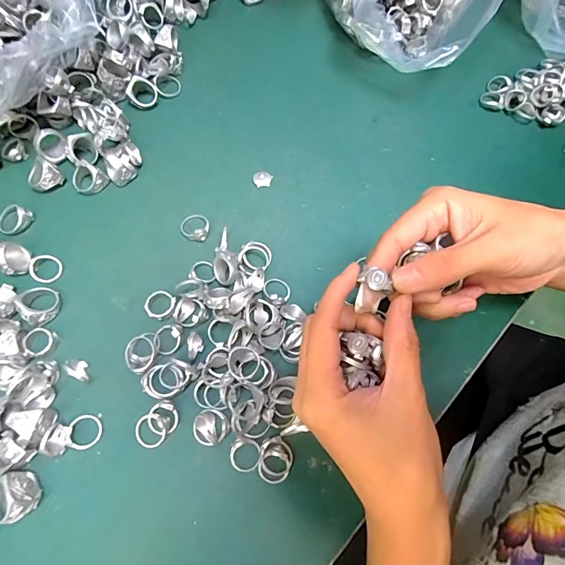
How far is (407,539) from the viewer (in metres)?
0.186

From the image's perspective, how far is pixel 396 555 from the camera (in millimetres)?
191

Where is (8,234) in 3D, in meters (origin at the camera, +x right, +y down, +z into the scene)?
(-0.218, -0.038, 0.312)

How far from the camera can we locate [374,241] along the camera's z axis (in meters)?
0.331

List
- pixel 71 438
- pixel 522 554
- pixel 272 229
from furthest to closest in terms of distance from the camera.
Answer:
1. pixel 272 229
2. pixel 71 438
3. pixel 522 554

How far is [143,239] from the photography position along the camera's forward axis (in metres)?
0.321

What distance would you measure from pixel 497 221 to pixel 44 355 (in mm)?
302

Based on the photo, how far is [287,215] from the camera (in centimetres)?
33.7

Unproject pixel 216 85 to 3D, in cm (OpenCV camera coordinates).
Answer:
(-6.6, -19.7, 39.2)

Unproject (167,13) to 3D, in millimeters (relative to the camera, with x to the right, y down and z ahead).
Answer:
(-119, -278, 404)

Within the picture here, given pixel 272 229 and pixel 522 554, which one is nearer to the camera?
pixel 522 554

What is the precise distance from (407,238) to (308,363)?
8.5cm

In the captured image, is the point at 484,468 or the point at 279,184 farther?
the point at 279,184

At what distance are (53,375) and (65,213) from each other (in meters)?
0.134

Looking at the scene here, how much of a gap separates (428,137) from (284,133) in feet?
0.461

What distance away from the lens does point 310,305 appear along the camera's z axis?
30.6 cm

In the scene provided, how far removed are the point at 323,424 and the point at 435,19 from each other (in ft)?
1.425

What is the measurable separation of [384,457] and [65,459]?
21.0 centimetres

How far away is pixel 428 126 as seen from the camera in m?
0.387

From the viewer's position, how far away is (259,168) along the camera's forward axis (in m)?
0.351

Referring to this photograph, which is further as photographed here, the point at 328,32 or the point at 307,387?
the point at 328,32

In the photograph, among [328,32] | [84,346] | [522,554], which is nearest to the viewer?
[522,554]

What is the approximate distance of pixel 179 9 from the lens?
406 millimetres
